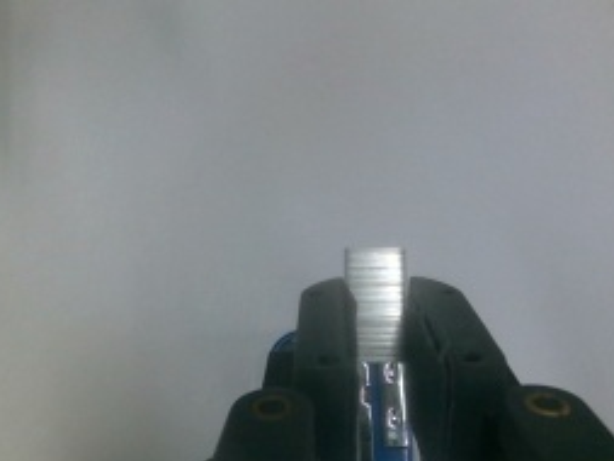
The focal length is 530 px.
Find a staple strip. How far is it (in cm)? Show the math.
Position in the image: (374, 292)
Opposite edges: (372, 247), (384, 361)
Span in pixels = sqrt((384 - 372)**2 + (361 - 247)**2) = 115 px
True span ~ 2.3 cm
Depth = focal length * true span / span in pixels = 530 * 2.3 / 115 = 10.6 cm
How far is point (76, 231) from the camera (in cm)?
24.8
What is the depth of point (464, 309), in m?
0.09
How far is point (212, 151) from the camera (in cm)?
25.6
